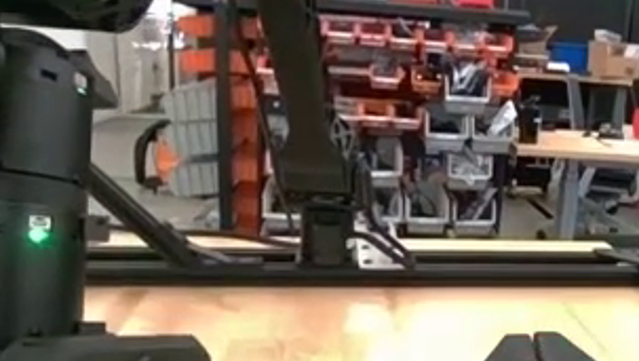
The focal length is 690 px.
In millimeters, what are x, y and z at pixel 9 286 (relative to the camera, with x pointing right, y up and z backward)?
(-98, -35, -241)

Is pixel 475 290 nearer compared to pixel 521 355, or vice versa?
pixel 521 355

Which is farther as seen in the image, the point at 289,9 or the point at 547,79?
the point at 547,79

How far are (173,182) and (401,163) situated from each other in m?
0.927

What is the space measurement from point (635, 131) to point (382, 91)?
42.13 inches

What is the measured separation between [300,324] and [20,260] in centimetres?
39.3

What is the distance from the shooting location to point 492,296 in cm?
67.4

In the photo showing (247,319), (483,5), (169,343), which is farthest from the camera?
(483,5)

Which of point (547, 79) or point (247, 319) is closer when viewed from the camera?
point (247, 319)

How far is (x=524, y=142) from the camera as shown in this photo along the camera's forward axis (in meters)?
2.214

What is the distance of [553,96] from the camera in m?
3.456

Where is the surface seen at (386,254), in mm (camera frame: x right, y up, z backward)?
(74, -79, -729)

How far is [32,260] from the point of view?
0.809 ft

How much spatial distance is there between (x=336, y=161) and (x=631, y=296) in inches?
13.37

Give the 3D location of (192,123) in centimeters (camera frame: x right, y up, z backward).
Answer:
(-42.2, 19.2, -254.2)

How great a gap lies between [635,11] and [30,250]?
3981mm

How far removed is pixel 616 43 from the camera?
11.041 feet

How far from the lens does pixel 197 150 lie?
2541 mm

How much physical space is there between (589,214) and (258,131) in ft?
6.149

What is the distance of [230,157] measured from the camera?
242.7 centimetres

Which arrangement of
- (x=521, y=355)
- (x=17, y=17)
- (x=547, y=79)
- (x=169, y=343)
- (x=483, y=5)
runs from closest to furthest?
1. (x=521, y=355)
2. (x=169, y=343)
3. (x=17, y=17)
4. (x=483, y=5)
5. (x=547, y=79)

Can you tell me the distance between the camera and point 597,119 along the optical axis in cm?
341.8

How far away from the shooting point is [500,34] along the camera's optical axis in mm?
2045
